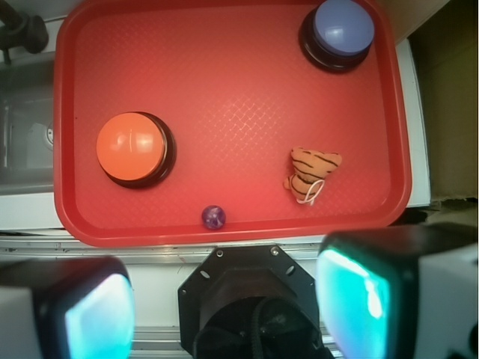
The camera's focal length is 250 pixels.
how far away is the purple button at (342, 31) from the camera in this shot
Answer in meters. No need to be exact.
0.26 meters
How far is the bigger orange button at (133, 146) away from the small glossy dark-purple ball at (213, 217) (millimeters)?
108 millimeters
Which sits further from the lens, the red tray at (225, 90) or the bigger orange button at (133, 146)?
the red tray
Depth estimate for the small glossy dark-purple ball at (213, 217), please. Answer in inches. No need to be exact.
10 inches
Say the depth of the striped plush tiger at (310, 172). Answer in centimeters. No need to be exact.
25 centimeters
